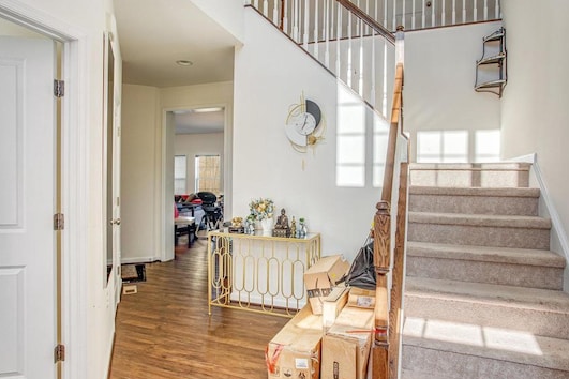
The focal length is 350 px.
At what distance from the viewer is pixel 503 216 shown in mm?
2377

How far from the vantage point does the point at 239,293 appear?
3.59 meters

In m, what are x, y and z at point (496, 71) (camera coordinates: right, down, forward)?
(2.32, -1.29, 3.69)

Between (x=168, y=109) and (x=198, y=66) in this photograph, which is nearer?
(x=198, y=66)

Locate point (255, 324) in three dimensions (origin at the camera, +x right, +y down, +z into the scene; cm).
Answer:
(-26, 123, 313)

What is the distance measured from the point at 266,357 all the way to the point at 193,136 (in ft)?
33.1

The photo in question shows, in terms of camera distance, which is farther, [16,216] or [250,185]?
[250,185]

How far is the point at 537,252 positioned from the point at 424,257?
70 centimetres

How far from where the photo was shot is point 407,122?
426cm

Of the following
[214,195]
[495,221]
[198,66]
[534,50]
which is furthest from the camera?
[214,195]

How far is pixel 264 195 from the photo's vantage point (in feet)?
12.1

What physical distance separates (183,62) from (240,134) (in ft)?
4.40

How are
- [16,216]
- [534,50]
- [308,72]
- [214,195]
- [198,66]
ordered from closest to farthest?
[16,216]
[534,50]
[308,72]
[198,66]
[214,195]

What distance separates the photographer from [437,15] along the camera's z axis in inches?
191

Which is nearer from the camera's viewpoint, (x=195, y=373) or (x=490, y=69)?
(x=195, y=373)

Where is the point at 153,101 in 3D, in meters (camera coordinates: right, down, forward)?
(-2.01, -1.36, 5.47)

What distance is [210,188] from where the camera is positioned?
38.2ft

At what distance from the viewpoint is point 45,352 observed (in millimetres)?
1937

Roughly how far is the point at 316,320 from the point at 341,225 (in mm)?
1079

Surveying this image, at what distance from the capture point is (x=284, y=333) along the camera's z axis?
2.35m

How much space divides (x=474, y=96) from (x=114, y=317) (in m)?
4.35

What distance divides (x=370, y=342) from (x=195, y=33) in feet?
10.3

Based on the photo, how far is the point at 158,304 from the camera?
3.63 metres
